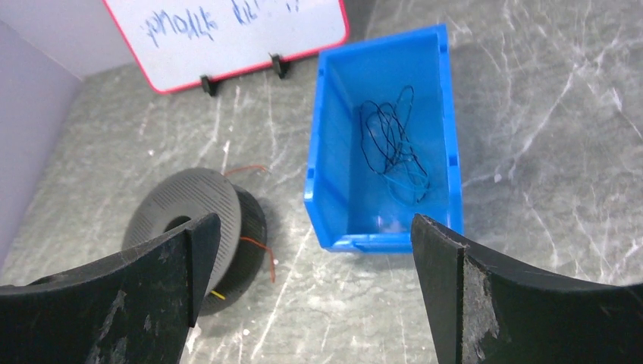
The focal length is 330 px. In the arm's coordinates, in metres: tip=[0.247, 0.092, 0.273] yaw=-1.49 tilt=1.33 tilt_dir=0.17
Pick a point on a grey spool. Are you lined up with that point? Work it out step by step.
Grey spool: pixel (195, 193)
Going straight down, the gripper lands at: (402, 291)
Error right in the picture ≈ -0.262 m
Error up in the picture ≈ 0.133 m
Picture right, in the arm's axes = (cos(yaw), sin(yaw)) = (cos(-1.49), sin(-1.49)) = (0.081, -0.997)
Picture up, in the arm's axes = (-sin(yaw), cos(yaw)) = (0.997, 0.081)
Move = error right × picture right + error up × picture up = -0.262 × (0.081, -0.997) + 0.133 × (0.997, 0.081) = (0.111, 0.272) m
Target = tip + move = (0.247, 0.092) + (0.111, 0.272) = (0.358, 0.364) m
Distance to move = √(0.111² + 0.272²) = 0.294 m
Lined up (within 0.02 m)? 0.294 ≥ 0.02, so no
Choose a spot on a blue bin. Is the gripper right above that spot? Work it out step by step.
Blue bin: pixel (360, 212)
Going straight down, the gripper lands at: (402, 291)
Error right in the picture ≈ -0.044 m
Error up in the picture ≈ 0.100 m
Picture right, in the arm's axes = (cos(yaw), sin(yaw)) = (cos(-1.49), sin(-1.49)) = (0.081, -0.997)
Picture up, in the arm's axes = (-sin(yaw), cos(yaw)) = (0.997, 0.081)
Move = error right × picture right + error up × picture up = -0.044 × (0.081, -0.997) + 0.100 × (0.997, 0.081) = (0.096, 0.052) m
Target = tip + move = (0.247, 0.092) + (0.096, 0.052) = (0.343, 0.144) m
Distance to move = √(0.096² + 0.052²) = 0.109 m
Lined up (within 0.02 m)? 0.109 ≥ 0.02, so no
